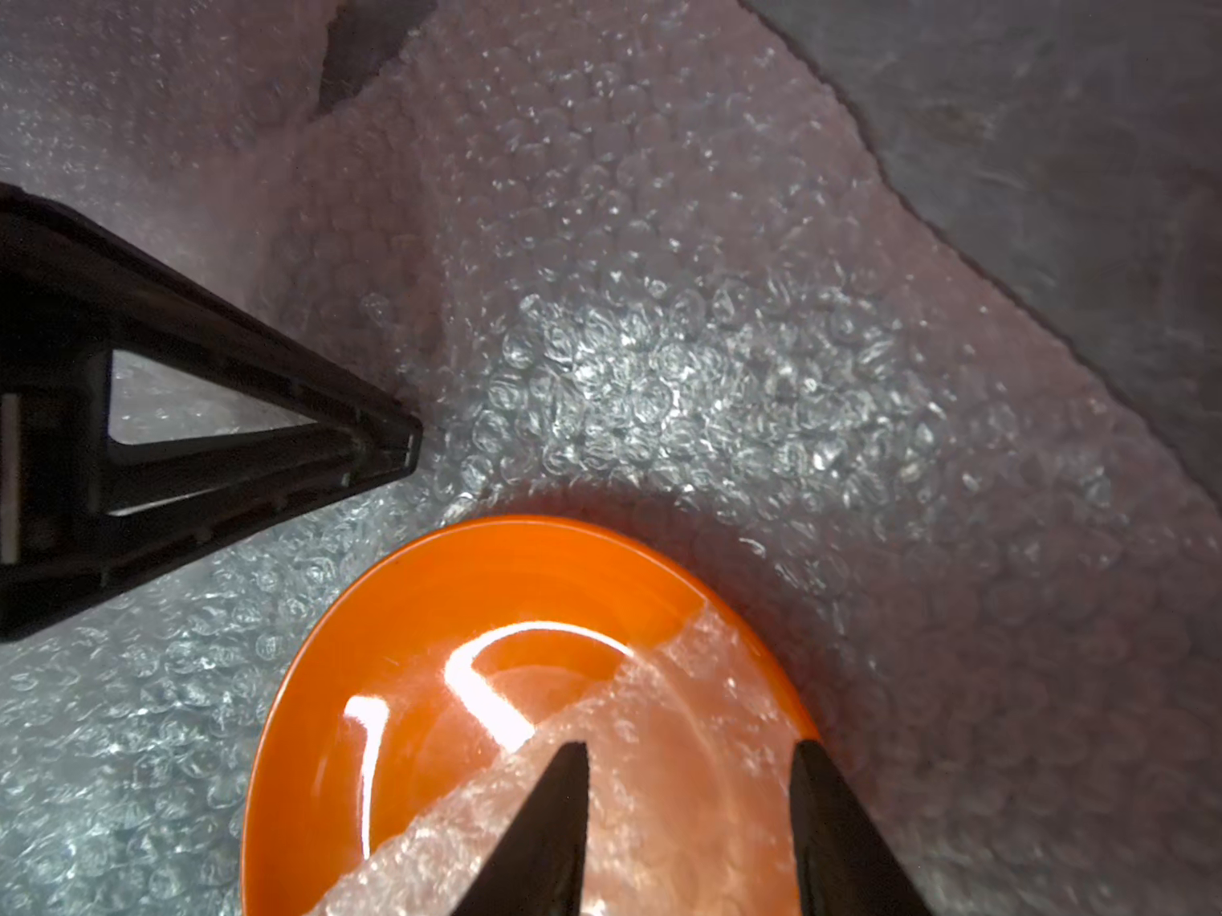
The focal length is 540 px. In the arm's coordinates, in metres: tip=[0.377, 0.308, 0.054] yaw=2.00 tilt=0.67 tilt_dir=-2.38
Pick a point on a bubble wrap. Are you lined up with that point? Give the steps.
Bubble wrap: at (590, 232)
Going straight down, the gripper lands at: (715, 730)
Offset right in the image ≈ -0.037 m
Offset up in the image ≈ 0.123 m
Image right, in the arm's axes = (cos(yaw), sin(yaw)) = (cos(2.00), sin(2.00)) = (-0.416, 0.909)
Image up, in the arm's axes = (-sin(yaw), cos(yaw)) = (-0.909, -0.416)
Move = offset right × image right + offset up × image up = -0.037 × (-0.416, 0.909) + 0.123 × (-0.909, -0.416) = (-0.096, -0.085) m
New position = tip + move = (0.377, 0.308) + (-0.096, -0.085) = (0.281, 0.223) m
Distance to move = √((-0.096)² + (-0.085)²) = 0.128 m
Lined up (within 0.02 m)? 0.128 ≥ 0.02, so no
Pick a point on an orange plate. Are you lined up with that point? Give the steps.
Orange plate: at (494, 573)
Going straight down, the gripper lands at: (715, 730)
Offset right in the image ≈ -0.055 m
Offset up in the image ≈ 0.033 m
Image right, in the arm's axes = (cos(yaw), sin(yaw)) = (cos(2.00), sin(2.00)) = (-0.416, 0.909)
Image up, in the arm's axes = (-sin(yaw), cos(yaw)) = (-0.909, -0.416)
Move = offset right × image right + offset up × image up = -0.055 × (-0.416, 0.909) + 0.033 × (-0.909, -0.416) = (-0.007, -0.064) m
New position = tip + move = (0.377, 0.308) + (-0.007, -0.064) = (0.370, 0.244) m
Distance to move = √((-0.007)² + (-0.064)²) = 0.064 m
Lined up (within 0.02 m)? 0.064 ≥ 0.02, so no
